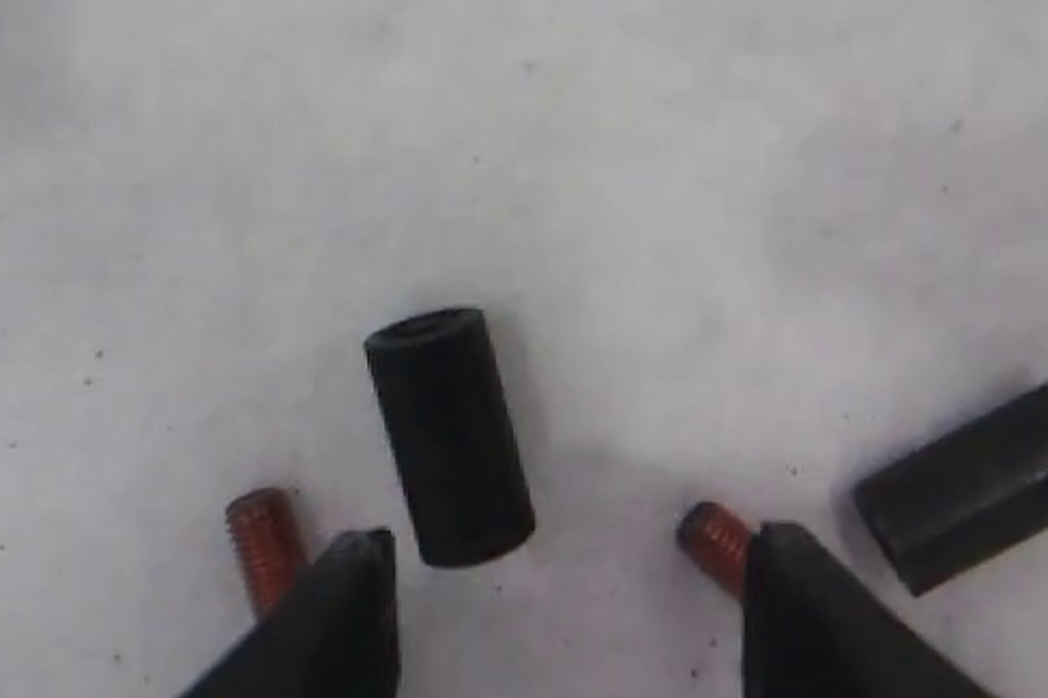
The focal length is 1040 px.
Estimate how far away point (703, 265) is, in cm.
16.1
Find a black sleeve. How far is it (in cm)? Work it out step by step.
Location: (449, 432)
Edges: (419, 314), (486, 561)
Apparent size = √((486 - 419)² + (561 - 314)²) = 256 px
True size ≈ 3.8 cm
Depth = focal length × true size / apparent size = 1040 × 3.8 / 256 = 15.4 cm
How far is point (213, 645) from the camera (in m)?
0.18
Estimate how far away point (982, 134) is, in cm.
15.7
